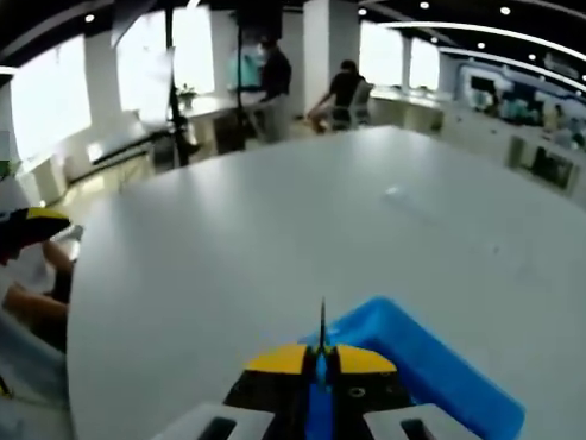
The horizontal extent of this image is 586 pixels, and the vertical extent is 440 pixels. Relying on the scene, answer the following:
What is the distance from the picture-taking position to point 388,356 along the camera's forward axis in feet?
0.64

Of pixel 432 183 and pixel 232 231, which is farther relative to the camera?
pixel 432 183

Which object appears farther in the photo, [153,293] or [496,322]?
[153,293]

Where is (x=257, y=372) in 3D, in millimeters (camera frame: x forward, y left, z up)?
(77, 14, -54)

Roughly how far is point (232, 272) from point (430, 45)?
20.604 ft

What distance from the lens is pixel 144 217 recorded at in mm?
444

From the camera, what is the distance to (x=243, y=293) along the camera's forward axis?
282 mm

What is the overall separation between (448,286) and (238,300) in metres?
0.26

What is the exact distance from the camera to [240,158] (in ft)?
2.25

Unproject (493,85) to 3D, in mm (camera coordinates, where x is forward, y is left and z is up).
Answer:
(2961, -3521, 2483)

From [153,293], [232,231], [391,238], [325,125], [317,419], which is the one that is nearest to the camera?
[317,419]

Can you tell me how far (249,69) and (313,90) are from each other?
2408 mm

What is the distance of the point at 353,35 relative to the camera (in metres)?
3.04

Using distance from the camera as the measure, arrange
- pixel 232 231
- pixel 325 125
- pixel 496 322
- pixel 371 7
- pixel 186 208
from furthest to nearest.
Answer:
pixel 371 7, pixel 325 125, pixel 186 208, pixel 232 231, pixel 496 322

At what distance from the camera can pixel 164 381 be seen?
0.600ft

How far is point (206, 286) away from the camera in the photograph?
293mm

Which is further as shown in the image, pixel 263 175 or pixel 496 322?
pixel 263 175

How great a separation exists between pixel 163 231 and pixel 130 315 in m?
0.18

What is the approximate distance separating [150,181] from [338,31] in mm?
3657

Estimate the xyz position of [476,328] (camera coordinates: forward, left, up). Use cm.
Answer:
(20.4, -19.7, -12.1)

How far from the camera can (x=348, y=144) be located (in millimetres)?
759

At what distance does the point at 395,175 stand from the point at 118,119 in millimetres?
4156

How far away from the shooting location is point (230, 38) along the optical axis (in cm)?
320.2
